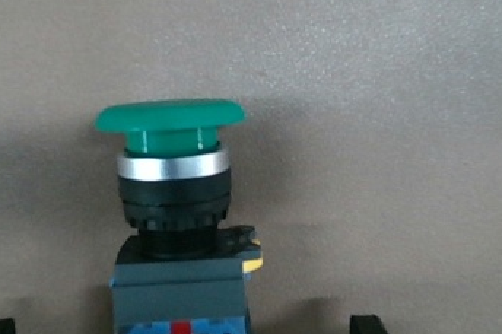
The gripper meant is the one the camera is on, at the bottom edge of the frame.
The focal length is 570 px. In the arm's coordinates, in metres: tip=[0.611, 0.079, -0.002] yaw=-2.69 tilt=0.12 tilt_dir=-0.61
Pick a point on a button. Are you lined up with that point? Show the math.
Button: at (172, 251)
Where the gripper would land: (183, 327)
Offset right in the picture ≈ 0.000 m
Offset up in the picture ≈ 0.028 m
Picture right, in the arm's axes = (cos(yaw), sin(yaw)) = (cos(-2.69), sin(-2.69)) = (-0.900, -0.436)
Picture up, in the arm's axes = (-sin(yaw), cos(yaw)) = (0.436, -0.900)
Move = offset right × picture right + offset up × picture up = 0.000 × (-0.900, -0.436) + 0.028 × (0.436, -0.900) = (0.012, -0.025) m
Target = tip + move = (0.611, 0.079) + (0.012, -0.025) = (0.623, 0.054) m
Length of the move = √(0.012² + (-0.025)²) = 0.028 m
Lined up (within 0.02 m)? 0.028 ≥ 0.02, so no
